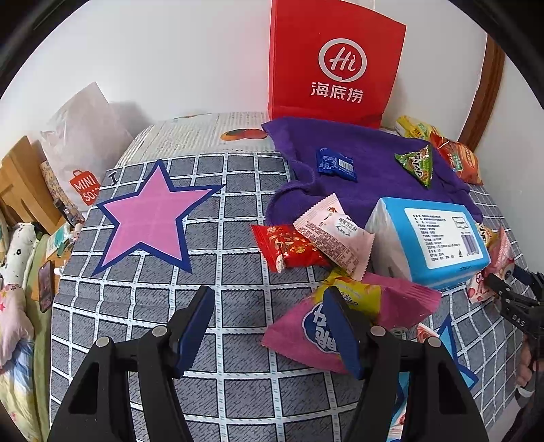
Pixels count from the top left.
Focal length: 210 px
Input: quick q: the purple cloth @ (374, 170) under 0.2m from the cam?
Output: no
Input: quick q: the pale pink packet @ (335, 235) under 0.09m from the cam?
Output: no
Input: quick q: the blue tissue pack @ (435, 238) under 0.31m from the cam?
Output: yes
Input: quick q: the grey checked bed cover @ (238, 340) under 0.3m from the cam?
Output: yes
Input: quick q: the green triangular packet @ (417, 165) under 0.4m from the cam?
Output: yes
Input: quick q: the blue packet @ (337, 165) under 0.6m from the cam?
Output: yes
